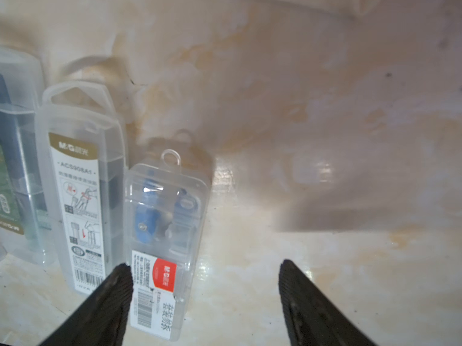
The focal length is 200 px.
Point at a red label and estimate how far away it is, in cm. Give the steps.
Position in the image: (165, 268)
Edge pixels: (152, 273), (174, 276)
Size in pixels = √((174 - 152)² + (276 - 273)²) = 22 px
True size ≈ 1.3 cm
Distance from the camera = focal length × true size / size in pixels = 200 × 1.3 / 22 = 11.8 cm
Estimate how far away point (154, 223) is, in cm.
10.6
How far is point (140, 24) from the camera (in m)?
0.083
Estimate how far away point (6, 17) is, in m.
0.094
